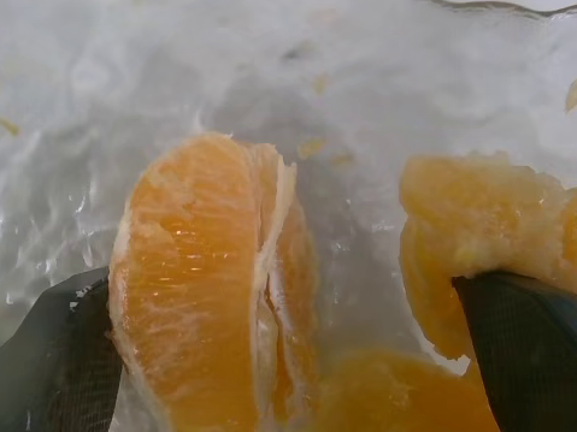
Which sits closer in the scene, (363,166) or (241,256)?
(241,256)

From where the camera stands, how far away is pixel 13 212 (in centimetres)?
10.7

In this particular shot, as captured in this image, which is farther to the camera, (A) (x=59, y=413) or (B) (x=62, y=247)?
(B) (x=62, y=247)

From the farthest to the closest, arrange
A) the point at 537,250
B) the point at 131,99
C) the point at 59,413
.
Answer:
the point at 131,99 → the point at 537,250 → the point at 59,413

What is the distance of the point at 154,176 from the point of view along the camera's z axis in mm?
84

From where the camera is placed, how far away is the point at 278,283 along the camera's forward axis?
3.42 inches

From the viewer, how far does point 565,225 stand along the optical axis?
0.293ft

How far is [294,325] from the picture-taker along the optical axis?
3.54 inches

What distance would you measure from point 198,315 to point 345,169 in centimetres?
8.0

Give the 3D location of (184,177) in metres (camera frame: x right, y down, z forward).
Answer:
(-0.019, -0.007, 0.085)

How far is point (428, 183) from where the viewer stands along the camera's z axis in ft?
0.324

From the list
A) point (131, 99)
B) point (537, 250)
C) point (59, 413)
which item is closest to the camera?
point (59, 413)

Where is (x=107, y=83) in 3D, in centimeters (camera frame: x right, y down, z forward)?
(-4.9, -3.6, 12.5)

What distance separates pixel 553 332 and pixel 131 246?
67mm

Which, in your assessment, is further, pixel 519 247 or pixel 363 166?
pixel 363 166

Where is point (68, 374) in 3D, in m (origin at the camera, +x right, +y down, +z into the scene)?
(-0.032, 0.023, 0.064)

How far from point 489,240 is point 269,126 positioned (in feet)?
0.234

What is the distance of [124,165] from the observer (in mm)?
119

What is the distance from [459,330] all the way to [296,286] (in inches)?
1.43

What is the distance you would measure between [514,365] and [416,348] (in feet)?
0.129

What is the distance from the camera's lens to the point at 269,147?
0.097m

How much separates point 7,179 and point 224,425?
0.259ft

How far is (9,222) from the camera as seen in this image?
0.348ft
